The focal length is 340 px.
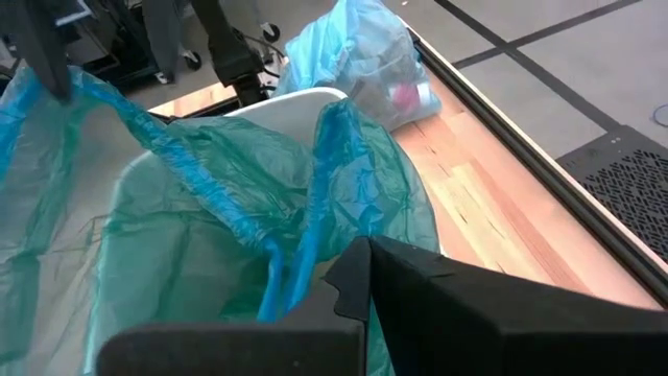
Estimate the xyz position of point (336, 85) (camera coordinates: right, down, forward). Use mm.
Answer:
(2, -174, 559)

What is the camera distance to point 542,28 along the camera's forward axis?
1940mm

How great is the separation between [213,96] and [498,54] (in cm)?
171.1

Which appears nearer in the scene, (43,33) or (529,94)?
(43,33)

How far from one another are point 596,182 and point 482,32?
1.678 metres

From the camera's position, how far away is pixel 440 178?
532 mm

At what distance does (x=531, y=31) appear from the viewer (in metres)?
1.941

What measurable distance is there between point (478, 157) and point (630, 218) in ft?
1.142

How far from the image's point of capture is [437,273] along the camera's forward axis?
0.067m

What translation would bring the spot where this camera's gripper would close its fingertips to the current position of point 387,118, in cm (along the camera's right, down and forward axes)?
(8.0, -14.2, 47.5)

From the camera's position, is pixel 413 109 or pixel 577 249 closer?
pixel 577 249

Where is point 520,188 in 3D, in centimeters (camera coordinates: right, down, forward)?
(27.1, -0.2, 49.2)

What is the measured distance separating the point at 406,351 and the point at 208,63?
267.2 cm

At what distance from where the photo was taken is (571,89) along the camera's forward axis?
1.625 metres

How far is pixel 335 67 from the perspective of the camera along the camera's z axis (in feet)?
1.833

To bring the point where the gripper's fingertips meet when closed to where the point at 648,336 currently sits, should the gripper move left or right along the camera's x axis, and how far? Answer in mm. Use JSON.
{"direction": "right", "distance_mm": 22}

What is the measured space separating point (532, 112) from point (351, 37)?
136.6cm

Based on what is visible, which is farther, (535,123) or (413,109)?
(535,123)

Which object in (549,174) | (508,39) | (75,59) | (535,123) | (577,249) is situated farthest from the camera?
(75,59)

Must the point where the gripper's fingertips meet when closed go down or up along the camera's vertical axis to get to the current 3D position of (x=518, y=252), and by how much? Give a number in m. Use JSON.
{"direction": "down", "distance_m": 0.062}

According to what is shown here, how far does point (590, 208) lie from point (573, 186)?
0.036 metres

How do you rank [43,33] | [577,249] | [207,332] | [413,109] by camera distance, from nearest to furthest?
[207,332]
[43,33]
[577,249]
[413,109]

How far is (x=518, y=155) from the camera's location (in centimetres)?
52.4

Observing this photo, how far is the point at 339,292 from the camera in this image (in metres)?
0.067

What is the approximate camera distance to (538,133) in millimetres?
1513

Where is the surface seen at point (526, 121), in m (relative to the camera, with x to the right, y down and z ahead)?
(0.891, -0.319, 1.565)

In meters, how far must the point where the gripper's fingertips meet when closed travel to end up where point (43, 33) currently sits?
0.145
